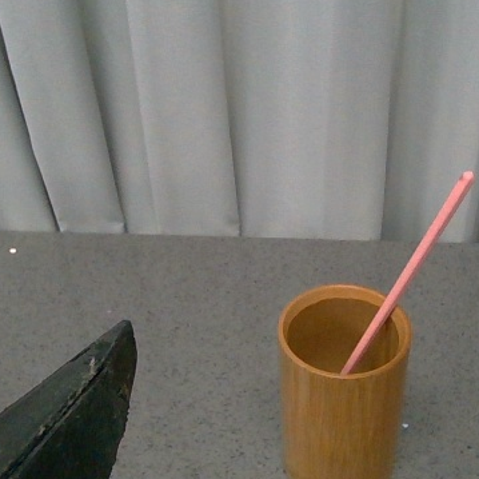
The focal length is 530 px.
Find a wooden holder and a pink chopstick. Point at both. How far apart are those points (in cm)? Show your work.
Wooden holder: at (346, 402), depth ≈ 29.3 cm
Pink chopstick: at (406, 274), depth ≈ 32.1 cm
Gap across the image ≈ 7.8 cm
Depth gap = 32.1 - 29.3 = 2.8 cm
Total distance = √(gap across the image² + depth gap²) = √(7.8² + 2.8²) = 8.3 cm
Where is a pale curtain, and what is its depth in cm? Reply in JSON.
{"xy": [274, 50], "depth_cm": 53.0}
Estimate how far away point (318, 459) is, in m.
0.324
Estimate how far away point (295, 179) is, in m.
0.600
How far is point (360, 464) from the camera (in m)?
0.324
